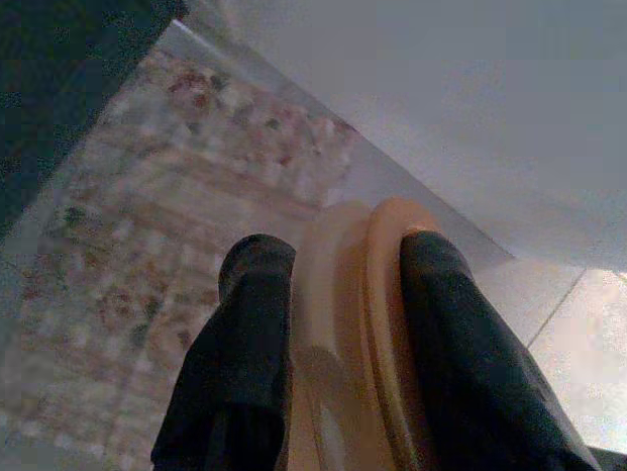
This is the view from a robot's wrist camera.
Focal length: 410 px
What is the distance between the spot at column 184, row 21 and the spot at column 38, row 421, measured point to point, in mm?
Around 653 mm, point to point.
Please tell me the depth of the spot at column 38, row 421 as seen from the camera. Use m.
That's 0.626 m.
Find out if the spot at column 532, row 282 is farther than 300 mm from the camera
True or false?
True
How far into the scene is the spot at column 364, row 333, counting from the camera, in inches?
Roughly 2.6 in.
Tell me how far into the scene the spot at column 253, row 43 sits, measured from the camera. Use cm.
60.4 cm.
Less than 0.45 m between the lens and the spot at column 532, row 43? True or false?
True
